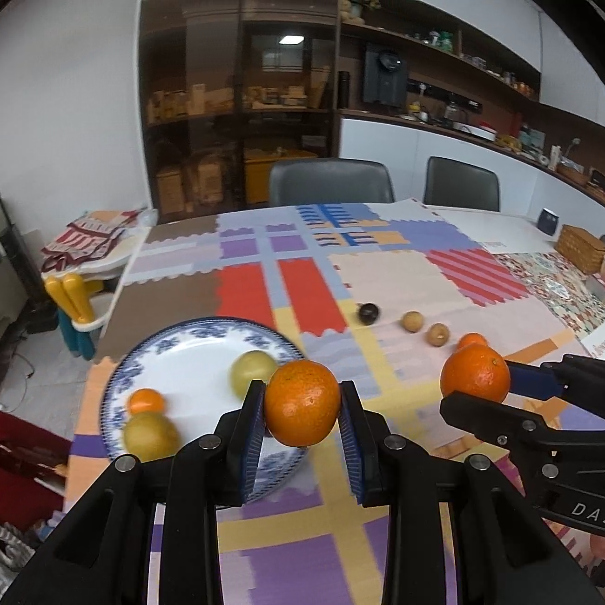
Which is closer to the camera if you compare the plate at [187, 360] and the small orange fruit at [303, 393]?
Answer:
small orange fruit
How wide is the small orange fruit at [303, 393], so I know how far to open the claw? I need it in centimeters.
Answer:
3.0
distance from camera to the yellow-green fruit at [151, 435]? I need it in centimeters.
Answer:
18.1
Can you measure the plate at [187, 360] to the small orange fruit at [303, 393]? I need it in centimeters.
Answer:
22.5
